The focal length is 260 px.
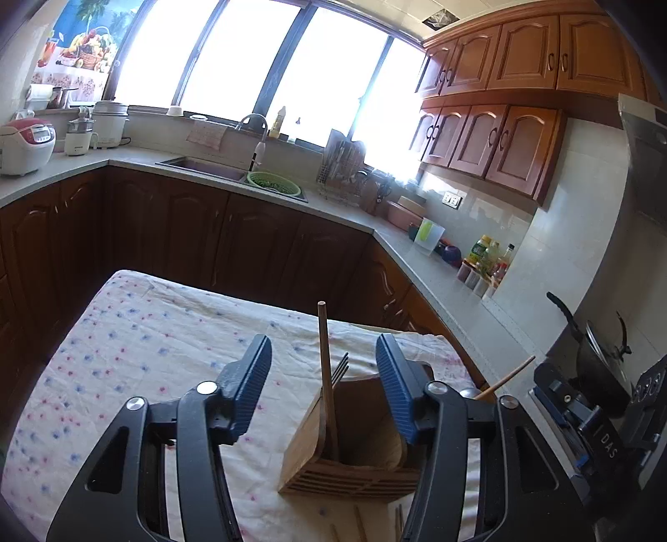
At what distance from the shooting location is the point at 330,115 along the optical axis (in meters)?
1.582

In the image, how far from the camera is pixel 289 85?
1.438 m

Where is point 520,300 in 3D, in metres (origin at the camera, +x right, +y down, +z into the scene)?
(0.702, 0.095, 0.703)

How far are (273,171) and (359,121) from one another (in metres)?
0.752

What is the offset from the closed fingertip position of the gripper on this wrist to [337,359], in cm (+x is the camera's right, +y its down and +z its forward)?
(2.9, 11.2, 29.5)

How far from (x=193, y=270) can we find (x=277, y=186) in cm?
61.4

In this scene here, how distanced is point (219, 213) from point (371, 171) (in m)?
0.942

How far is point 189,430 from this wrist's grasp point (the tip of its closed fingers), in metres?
0.083

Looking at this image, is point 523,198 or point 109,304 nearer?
point 109,304

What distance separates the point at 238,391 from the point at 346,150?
150.8cm

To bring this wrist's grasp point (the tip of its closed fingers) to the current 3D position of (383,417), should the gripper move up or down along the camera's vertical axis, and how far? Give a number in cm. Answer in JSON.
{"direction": "down", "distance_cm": 9.7}

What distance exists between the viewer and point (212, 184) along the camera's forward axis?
3.371 feet

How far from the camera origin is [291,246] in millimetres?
1234

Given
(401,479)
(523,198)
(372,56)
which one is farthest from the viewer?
(372,56)

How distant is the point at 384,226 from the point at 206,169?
109.9 centimetres

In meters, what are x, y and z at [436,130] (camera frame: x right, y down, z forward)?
(0.710, -0.881, 1.288)

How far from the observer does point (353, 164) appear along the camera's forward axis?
1.419 m

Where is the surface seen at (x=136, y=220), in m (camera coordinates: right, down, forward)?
(-0.923, -0.267, 1.026)

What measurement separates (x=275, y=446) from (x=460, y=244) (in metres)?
1.429

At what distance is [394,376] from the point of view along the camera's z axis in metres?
0.091

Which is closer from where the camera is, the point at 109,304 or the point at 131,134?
the point at 109,304

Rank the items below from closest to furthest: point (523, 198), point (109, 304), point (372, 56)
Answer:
1. point (109, 304)
2. point (523, 198)
3. point (372, 56)

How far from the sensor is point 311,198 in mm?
1341

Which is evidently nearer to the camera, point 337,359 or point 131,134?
point 337,359

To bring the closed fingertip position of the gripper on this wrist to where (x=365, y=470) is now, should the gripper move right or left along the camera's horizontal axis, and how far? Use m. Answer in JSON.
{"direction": "right", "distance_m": 0.035}

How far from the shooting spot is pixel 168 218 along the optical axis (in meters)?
1.062

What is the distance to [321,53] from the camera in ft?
4.407
